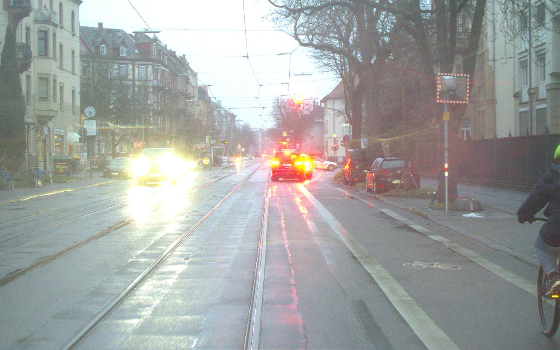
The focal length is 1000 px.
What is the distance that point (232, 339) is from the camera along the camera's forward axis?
8344 millimetres

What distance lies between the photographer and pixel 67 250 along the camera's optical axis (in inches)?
619

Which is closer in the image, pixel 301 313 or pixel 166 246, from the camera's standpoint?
pixel 301 313

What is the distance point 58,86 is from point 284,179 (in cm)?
2437

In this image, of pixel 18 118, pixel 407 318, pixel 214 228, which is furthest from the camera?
pixel 18 118

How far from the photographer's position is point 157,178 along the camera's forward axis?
5141cm

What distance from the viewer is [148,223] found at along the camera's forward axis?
21483mm

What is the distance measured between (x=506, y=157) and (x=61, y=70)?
140ft

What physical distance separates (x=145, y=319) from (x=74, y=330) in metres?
0.76

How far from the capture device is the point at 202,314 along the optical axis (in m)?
9.62

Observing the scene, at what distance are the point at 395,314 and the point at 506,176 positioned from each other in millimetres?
30843

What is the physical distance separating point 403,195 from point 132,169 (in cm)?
4124

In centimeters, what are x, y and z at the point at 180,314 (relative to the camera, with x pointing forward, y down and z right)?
(950, 135, -92)

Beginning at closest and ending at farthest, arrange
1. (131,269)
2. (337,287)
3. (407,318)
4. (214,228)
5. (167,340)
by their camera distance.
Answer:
(167,340) < (407,318) < (337,287) < (131,269) < (214,228)

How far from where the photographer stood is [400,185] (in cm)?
3797

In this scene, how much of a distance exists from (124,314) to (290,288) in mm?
2339

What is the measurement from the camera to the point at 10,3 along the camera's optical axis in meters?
64.2

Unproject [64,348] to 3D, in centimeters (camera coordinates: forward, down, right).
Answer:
(801, 141, -171)

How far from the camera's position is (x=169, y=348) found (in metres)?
7.91

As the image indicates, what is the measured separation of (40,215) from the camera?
2500 centimetres

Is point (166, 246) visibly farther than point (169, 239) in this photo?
No

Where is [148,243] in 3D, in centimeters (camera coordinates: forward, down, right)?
(1677, 119, -217)

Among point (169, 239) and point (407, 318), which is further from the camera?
point (169, 239)
